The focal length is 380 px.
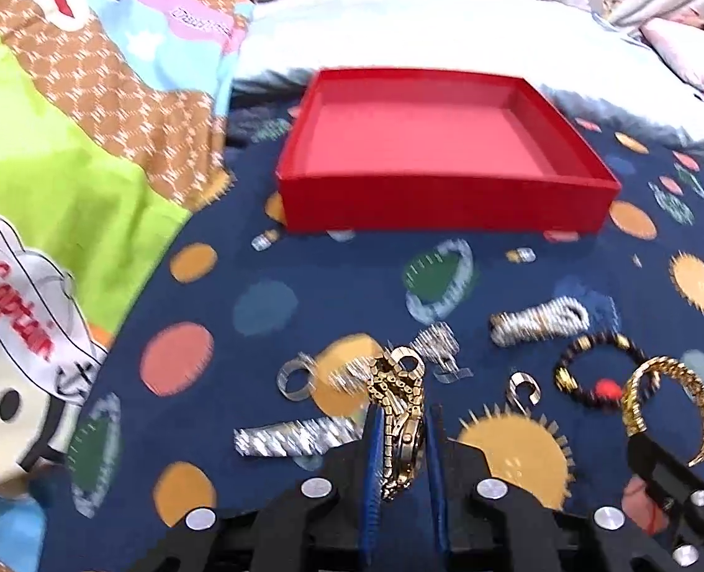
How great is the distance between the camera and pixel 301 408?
183mm

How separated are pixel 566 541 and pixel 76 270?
334mm

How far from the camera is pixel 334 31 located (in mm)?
528

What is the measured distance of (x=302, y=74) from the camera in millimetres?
428

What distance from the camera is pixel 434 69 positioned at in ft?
1.239

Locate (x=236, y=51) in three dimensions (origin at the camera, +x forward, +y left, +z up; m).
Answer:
(0.470, 0.181, 0.346)

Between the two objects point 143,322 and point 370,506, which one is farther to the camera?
point 143,322

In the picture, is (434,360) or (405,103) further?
(405,103)

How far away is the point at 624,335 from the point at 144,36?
2.038 feet

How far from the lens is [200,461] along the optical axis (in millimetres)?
166

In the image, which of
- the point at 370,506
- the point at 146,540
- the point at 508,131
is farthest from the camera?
the point at 508,131

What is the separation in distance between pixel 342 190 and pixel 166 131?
266 millimetres

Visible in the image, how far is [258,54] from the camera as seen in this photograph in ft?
1.532

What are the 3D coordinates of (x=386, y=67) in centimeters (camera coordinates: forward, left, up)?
(38.0, -3.1, 24.7)

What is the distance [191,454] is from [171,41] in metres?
0.522

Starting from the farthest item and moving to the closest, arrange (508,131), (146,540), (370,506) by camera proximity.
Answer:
(508,131), (146,540), (370,506)

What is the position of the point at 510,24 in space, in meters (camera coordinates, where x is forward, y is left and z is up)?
(0.677, -0.337, 0.618)

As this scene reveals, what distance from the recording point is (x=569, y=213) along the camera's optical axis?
23.9 cm

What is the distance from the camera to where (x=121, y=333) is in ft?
0.727

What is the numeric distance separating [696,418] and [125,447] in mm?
337

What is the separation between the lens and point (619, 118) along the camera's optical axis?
15.53 inches

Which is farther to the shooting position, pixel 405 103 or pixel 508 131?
pixel 405 103

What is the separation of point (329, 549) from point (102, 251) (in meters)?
0.309
